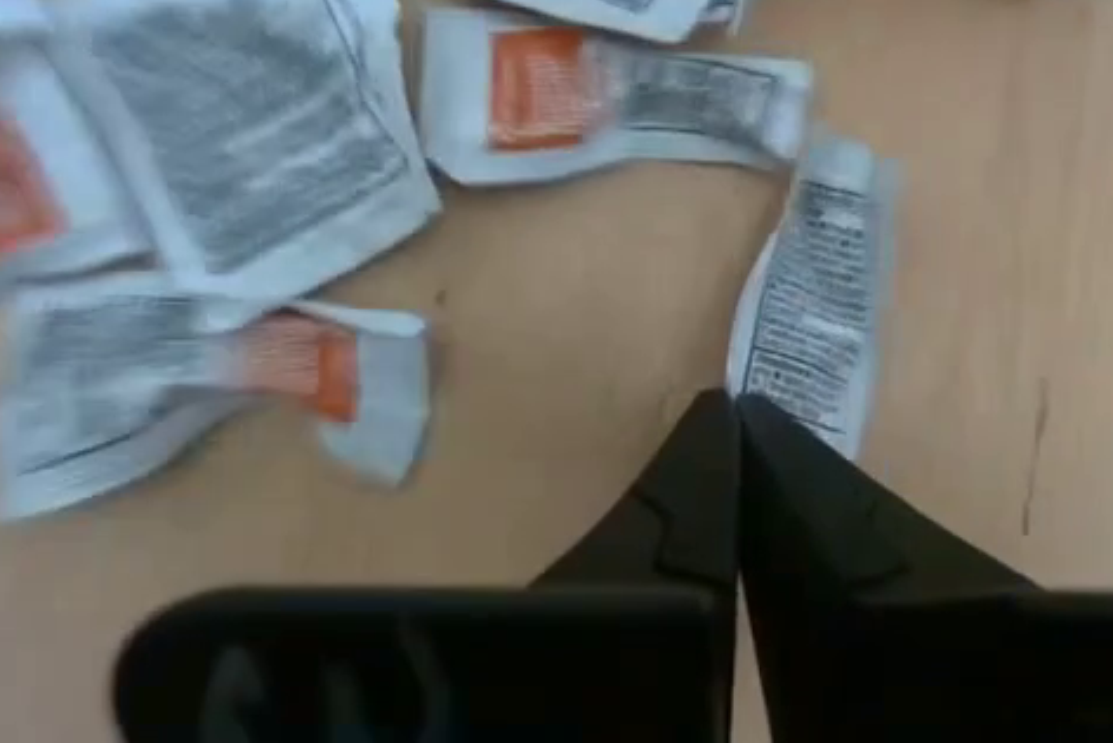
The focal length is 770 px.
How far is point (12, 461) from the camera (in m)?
0.107
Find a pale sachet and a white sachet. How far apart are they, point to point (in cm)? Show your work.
Pale sachet: at (121, 378), depth ≈ 11.0 cm
White sachet: at (555, 102), depth ≈ 12.2 cm
Offset in the image plane ≈ 7.5 cm
Depth offset = 12.2 − 11.0 = 1.2 cm
Total distance = √(offset in the image plane² + depth offset²) = √(7.5² + 1.2²) = 7.6 cm
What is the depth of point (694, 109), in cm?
12.4
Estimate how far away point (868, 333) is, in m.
0.126
